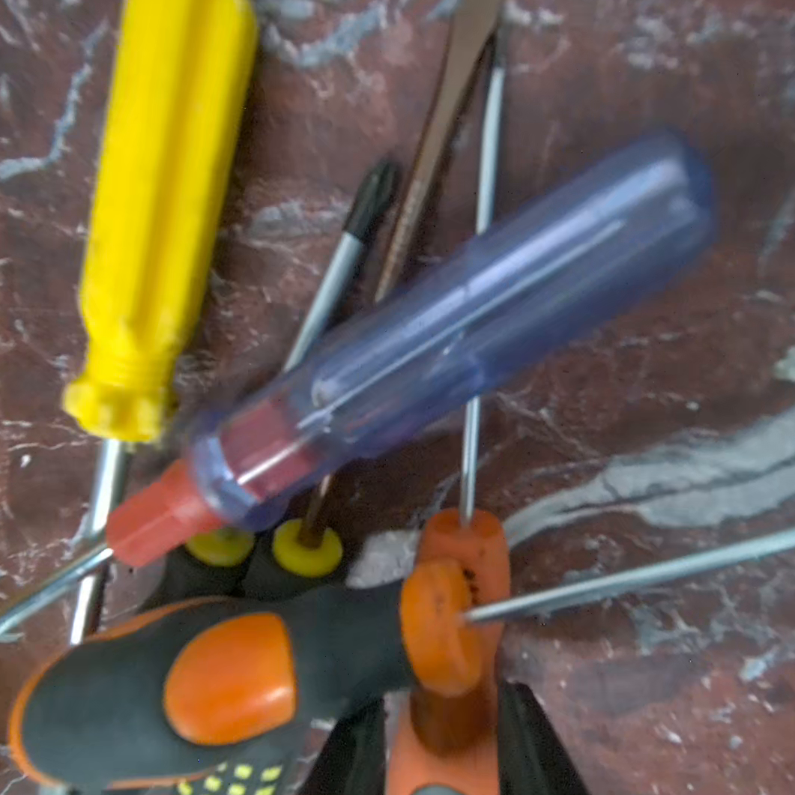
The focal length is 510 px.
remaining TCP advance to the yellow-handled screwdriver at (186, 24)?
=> 2.6cm
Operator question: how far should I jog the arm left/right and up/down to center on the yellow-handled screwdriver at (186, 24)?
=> 3.7cm left, 10.3cm up
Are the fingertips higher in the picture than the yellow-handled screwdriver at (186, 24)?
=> no
